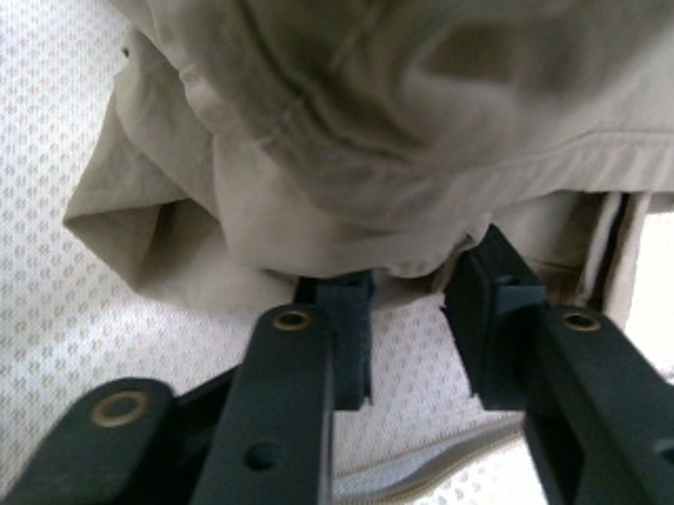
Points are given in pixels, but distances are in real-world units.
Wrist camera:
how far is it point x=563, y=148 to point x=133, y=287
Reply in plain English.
The distance is about 10.8 centimetres.
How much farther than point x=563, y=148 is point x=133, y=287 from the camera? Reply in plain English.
It's 5.7 centimetres farther away.
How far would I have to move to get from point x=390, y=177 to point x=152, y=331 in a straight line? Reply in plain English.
Close to 8.6 centimetres.
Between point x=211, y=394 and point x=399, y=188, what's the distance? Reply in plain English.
Somewhere around 4.2 centimetres.
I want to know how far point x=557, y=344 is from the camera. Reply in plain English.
Looks like 6.4 centimetres.
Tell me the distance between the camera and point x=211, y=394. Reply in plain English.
I'd estimate 7.0 centimetres.
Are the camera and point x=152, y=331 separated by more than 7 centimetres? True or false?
True
